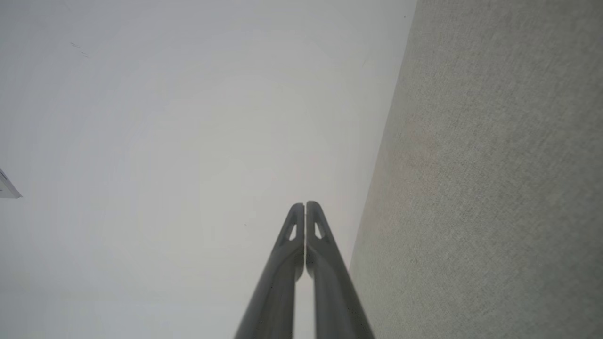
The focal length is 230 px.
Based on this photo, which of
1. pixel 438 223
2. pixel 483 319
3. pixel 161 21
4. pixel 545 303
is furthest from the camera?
pixel 161 21

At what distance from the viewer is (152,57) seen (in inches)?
17.16

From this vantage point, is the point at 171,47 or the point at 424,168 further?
the point at 171,47

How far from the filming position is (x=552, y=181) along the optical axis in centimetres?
12.1

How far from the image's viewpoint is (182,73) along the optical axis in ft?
1.482

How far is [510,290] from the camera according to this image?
0.143 meters

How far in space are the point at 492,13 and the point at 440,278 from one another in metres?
0.217

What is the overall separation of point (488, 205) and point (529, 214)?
2.9 cm

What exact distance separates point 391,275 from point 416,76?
10.20 inches

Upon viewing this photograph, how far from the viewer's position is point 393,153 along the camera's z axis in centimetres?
33.0

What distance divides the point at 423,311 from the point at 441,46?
266 mm

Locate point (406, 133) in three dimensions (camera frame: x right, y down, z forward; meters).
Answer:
(0.132, -0.046, 0.293)

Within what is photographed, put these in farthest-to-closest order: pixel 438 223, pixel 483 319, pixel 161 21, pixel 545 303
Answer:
pixel 161 21 > pixel 438 223 > pixel 483 319 > pixel 545 303

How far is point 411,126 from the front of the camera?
0.280m

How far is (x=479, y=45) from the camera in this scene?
6.81 inches

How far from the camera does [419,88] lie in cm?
26.6

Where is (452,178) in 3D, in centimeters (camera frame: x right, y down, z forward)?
(13.0, 0.7, 19.9)

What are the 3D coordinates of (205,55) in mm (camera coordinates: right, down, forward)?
(-185, -221, 441)

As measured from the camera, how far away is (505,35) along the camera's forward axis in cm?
15.0

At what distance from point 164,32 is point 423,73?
0.447 meters

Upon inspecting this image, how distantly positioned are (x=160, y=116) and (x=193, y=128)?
70 mm

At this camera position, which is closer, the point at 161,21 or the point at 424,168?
the point at 424,168

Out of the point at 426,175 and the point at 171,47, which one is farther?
the point at 171,47
